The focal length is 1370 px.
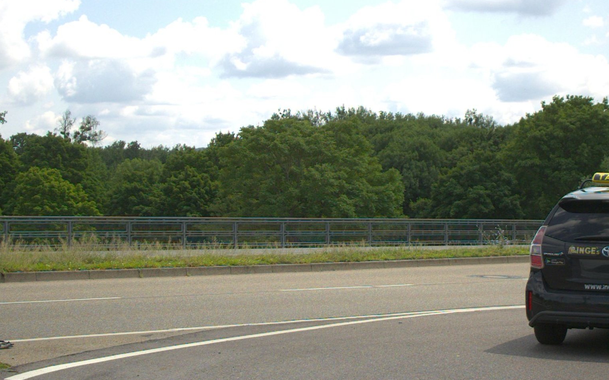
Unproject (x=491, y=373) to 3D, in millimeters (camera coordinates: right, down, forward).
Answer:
(1549, 1510, 11322)

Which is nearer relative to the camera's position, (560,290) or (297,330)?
(560,290)

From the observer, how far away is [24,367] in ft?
34.2

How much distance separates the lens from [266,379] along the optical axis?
1043 centimetres

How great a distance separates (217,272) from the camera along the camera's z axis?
76.5ft

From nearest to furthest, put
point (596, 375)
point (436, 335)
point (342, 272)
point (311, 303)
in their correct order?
point (596, 375)
point (436, 335)
point (311, 303)
point (342, 272)

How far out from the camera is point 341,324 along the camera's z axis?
48.1 ft

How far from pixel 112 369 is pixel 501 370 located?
329cm

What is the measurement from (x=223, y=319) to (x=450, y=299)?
4.61 m

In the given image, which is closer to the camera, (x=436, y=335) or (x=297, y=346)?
(x=297, y=346)

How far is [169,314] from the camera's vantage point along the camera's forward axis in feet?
51.3

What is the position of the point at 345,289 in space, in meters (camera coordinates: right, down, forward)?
(0.61, 1.48, 20.43)

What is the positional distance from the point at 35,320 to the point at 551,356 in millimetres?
5482

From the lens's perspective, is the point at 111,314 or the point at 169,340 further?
the point at 111,314

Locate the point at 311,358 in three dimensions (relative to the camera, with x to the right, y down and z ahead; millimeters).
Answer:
(60, 1442, 11765)

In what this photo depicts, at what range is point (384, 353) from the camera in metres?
12.2

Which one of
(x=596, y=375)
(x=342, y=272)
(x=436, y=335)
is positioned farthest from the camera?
(x=342, y=272)

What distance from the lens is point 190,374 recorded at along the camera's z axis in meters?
10.5

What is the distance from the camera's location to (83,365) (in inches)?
418

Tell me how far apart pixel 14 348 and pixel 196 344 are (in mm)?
1661

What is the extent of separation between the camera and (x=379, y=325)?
14800 mm

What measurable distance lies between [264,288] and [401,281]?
3378 millimetres

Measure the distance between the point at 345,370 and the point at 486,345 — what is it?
7.74 ft
